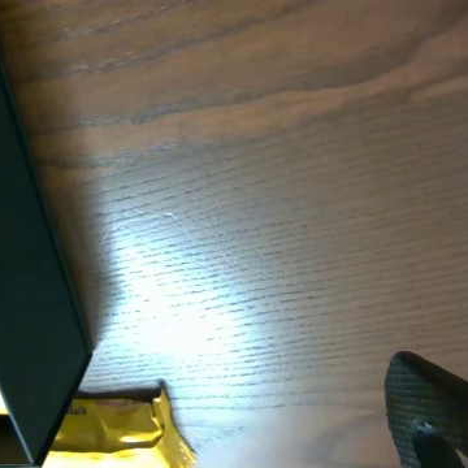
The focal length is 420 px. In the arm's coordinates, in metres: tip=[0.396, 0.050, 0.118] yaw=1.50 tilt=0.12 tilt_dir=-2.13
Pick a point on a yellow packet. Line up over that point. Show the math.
Yellow packet: at (117, 433)
Spot straight below the gripper: (207, 209)
Offset right in the picture ≈ -0.049 m
Offset up in the picture ≈ -0.140 m
Picture right, in the arm's axes = (cos(yaw), sin(yaw)) = (cos(1.50), sin(1.50)) = (0.071, 0.997)
Picture up, in the arm's axes = (-sin(yaw), cos(yaw)) = (-0.997, 0.071)
Move = offset right · picture right + offset up · picture up = -0.049 · (0.071, 0.997) + (-0.140) · (-0.997, 0.071) = (0.136, -0.059) m
Target = tip + move = (0.396, 0.050) + (0.136, -0.059) = (0.532, -0.009) m
Length of the move = √(0.136² + (-0.059)²) = 0.148 m
Lined up already (within 0.02 m)? 0.148 ≥ 0.02, so no
